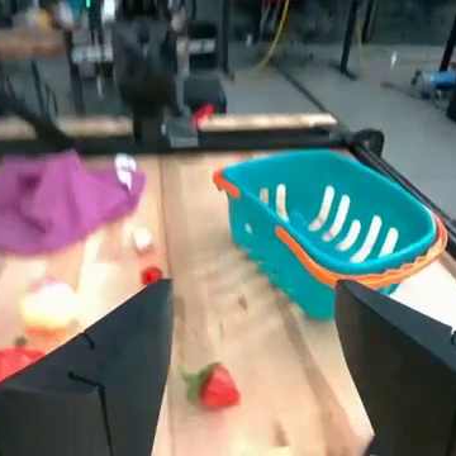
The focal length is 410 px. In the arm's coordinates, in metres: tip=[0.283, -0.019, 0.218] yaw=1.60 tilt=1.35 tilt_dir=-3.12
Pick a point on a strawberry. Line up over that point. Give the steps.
Strawberry: pixel (217, 385)
Where the gripper would land: below the picture
Error right in the picture ≈ -0.012 m
Error up in the picture ≈ 0.118 m
Picture right, in the arm's axes = (cos(yaw), sin(yaw)) = (cos(1.60), sin(1.60)) = (-0.029, 1.000)
Picture up, in the arm's axes = (-sin(yaw), cos(yaw)) = (-1.000, -0.029)
Move = error right × picture right + error up × picture up = -0.012 × (-0.029, 1.000) + 0.118 × (-1.000, -0.029) = (-0.118, -0.015) m
New position = tip + move = (0.283, -0.019) + (-0.118, -0.015) = (0.165, -0.034) m
Length of the move = √((-0.118)² + (-0.015)²) = 0.119 m
Lined up to begin with (within 0.02 m)? 0.119 ≥ 0.02, so no
